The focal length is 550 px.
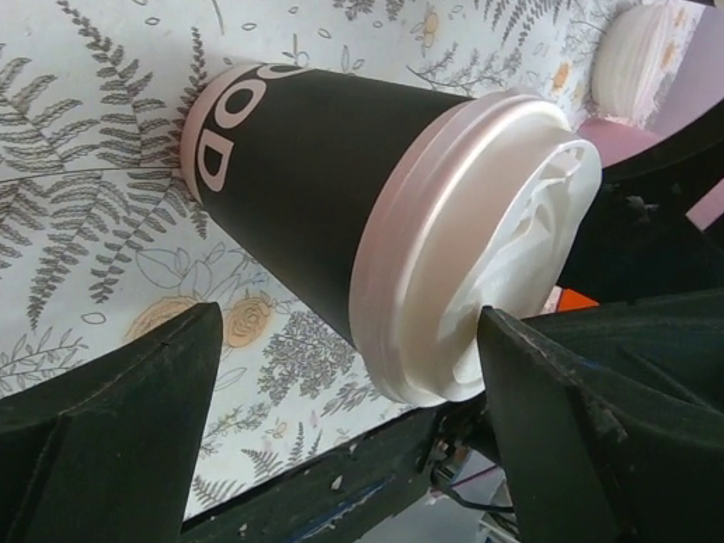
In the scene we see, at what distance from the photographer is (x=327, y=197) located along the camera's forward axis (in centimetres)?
13.6

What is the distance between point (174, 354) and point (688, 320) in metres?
0.129

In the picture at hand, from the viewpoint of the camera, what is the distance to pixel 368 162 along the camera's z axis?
0.132 meters

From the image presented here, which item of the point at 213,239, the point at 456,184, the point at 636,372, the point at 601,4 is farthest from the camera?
the point at 601,4

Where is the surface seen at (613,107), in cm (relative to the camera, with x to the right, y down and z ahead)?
(21.0, -13.7, 45.6)

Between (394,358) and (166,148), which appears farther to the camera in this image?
(166,148)

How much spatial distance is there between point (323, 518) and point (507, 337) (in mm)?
348

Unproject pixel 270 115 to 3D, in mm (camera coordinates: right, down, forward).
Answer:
(-27, -46, 160)

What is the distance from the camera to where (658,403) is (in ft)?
0.274

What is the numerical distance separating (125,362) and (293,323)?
18.7 centimetres

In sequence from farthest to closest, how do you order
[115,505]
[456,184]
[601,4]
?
[601,4] → [456,184] → [115,505]

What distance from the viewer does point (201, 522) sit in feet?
0.994

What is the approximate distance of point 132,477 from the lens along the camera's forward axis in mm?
89

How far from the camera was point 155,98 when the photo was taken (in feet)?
0.579

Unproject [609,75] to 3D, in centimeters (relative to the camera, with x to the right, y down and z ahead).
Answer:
(19.9, -15.8, 43.8)

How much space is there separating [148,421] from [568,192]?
11.6cm

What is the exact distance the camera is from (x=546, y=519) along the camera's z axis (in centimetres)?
9.5

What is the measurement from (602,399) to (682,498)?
0.027 metres

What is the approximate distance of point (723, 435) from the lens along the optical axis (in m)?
0.066

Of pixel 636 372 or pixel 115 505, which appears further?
pixel 636 372

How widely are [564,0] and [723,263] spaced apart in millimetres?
243

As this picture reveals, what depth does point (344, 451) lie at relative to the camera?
39.8cm

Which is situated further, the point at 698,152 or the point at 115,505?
the point at 698,152
